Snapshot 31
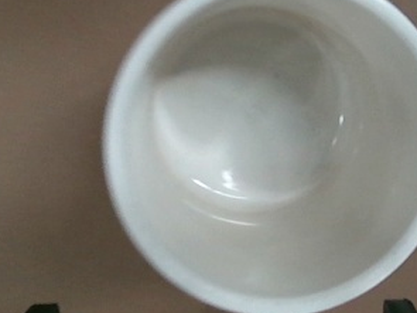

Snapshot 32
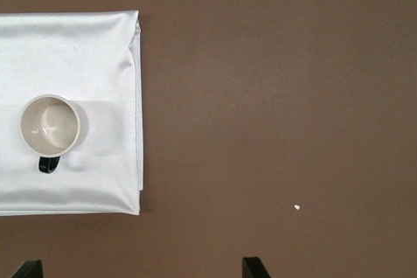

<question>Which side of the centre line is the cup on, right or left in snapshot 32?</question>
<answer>left</answer>
